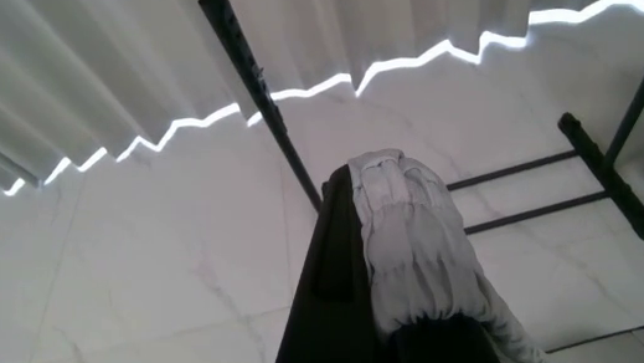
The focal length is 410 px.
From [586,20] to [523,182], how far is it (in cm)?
72.1

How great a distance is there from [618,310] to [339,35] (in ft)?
3.507

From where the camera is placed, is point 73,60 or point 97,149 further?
point 97,149

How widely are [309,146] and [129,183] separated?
0.681m

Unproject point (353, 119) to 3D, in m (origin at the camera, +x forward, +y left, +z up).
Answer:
(1.381, -0.109, 0.208)

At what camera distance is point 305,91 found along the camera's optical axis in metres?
1.506

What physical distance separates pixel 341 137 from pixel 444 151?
0.338 m

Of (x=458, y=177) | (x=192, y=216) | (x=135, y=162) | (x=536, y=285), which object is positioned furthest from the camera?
(x=135, y=162)

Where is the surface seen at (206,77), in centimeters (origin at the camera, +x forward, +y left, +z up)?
(142.4, 40.2, 36.3)

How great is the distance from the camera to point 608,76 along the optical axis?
1.216m

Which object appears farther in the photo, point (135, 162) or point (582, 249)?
point (135, 162)

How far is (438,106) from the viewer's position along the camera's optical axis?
52.01 inches

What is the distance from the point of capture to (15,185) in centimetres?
160.9

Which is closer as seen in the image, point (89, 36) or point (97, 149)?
point (89, 36)

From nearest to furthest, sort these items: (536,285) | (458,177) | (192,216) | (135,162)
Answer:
(536,285), (458,177), (192,216), (135,162)

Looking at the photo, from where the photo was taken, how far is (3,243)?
146.3cm

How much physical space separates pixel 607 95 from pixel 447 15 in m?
0.550

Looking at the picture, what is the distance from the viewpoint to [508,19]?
53.05 inches

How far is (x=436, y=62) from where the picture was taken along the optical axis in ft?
4.720

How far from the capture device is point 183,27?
1257mm

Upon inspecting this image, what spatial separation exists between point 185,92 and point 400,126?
781 millimetres

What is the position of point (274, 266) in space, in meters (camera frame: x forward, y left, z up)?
(1.141, 0.131, -0.242)

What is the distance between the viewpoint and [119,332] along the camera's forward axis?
1.143 m
